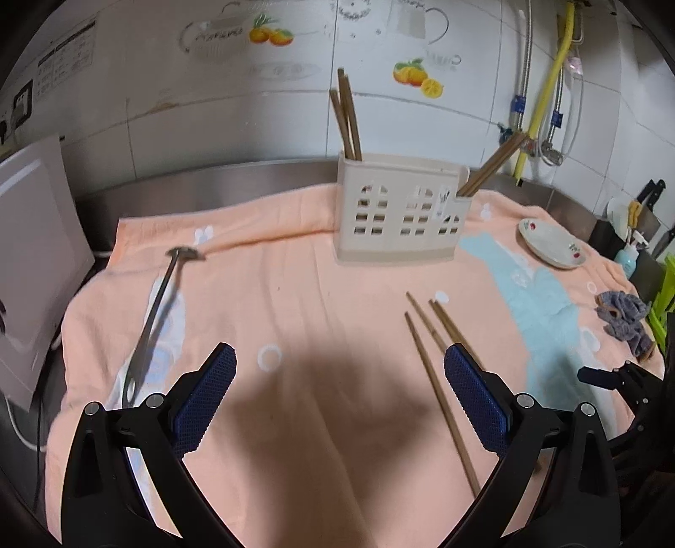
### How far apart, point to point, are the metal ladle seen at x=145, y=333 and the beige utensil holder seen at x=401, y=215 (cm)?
33.0

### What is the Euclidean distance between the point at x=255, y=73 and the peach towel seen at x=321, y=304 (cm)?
33.7

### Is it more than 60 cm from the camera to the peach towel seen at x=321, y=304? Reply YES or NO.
NO

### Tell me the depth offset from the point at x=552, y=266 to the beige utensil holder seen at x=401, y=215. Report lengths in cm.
-8.2

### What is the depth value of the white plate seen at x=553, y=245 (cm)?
45.2

